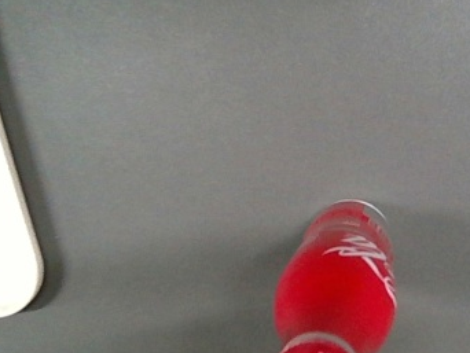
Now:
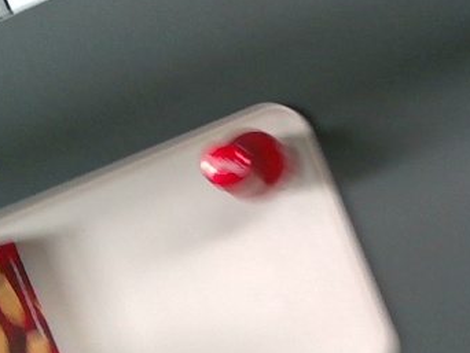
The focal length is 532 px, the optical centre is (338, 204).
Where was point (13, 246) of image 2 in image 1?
out of view
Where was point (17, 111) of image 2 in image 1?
out of view
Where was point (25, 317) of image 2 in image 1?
out of view
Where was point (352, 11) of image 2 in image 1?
out of view
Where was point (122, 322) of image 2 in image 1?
out of view
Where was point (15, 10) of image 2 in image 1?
out of view
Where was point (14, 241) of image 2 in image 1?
out of view
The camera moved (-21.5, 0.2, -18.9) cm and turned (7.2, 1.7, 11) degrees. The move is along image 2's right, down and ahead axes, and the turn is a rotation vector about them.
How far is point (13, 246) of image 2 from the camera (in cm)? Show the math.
Match in image 1: out of view, so can't triangulate
Depth: about 48.9 cm
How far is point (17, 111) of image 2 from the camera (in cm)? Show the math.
Match in image 1: out of view, so can't triangulate
Depth: about 48.5 cm
